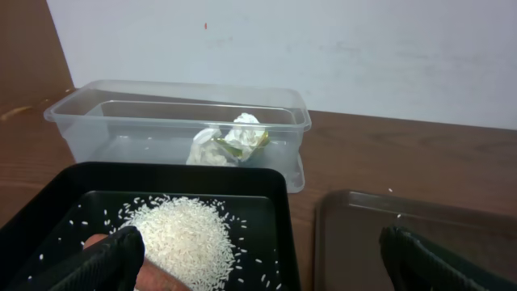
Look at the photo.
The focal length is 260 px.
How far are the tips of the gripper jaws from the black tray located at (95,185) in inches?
13.0 in
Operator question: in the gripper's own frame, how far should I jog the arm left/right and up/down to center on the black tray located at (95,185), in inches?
8.6 in to the left / 5.0 in down
